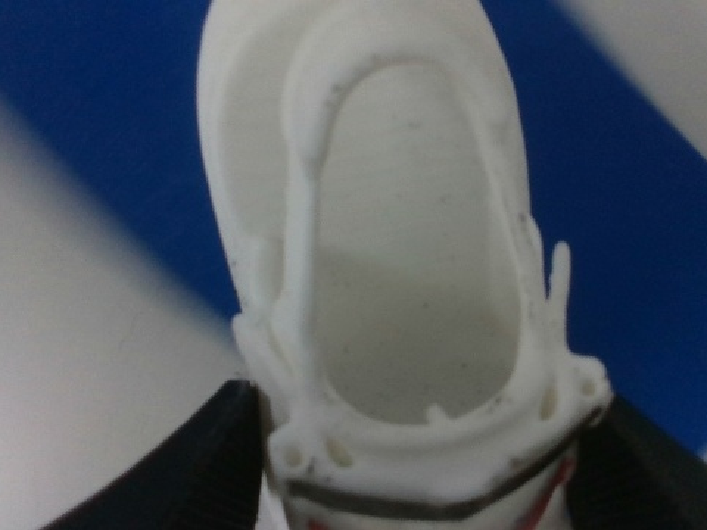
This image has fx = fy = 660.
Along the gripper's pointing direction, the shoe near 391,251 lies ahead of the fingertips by 2.4 cm.
